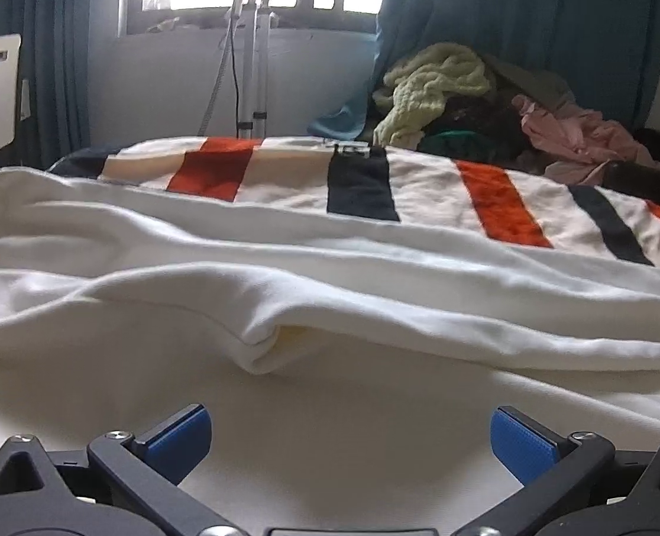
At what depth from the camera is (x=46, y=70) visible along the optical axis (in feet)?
4.555

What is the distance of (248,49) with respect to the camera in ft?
4.973

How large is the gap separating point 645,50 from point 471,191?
184.6cm

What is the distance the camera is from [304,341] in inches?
10.55

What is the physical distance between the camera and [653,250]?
0.589m

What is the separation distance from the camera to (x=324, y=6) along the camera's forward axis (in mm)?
1646

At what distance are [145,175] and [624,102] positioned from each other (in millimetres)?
2129

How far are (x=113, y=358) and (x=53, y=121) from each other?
1.748m

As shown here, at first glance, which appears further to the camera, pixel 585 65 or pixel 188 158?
pixel 585 65

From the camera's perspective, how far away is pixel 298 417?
250mm

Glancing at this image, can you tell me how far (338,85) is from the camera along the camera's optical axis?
166.7cm

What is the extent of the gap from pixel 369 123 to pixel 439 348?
1401 mm

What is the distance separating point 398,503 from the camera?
8.15 inches

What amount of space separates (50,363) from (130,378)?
5.6cm

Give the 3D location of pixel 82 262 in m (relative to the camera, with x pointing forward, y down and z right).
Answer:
(0.331, -0.008, -0.210)

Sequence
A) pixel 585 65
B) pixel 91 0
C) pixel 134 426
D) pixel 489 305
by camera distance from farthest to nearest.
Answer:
pixel 585 65 > pixel 91 0 > pixel 489 305 > pixel 134 426

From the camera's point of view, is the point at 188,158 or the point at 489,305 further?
the point at 188,158

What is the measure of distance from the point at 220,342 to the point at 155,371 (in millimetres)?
46

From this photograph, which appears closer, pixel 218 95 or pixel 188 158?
pixel 188 158

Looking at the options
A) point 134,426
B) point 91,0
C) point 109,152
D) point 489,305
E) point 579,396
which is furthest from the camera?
point 91,0

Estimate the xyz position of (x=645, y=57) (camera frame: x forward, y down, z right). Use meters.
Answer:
(1.555, -1.073, 1.506)

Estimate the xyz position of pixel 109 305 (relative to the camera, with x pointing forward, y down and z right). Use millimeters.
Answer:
(256, 22, -141)

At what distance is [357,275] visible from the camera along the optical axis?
1.223 ft
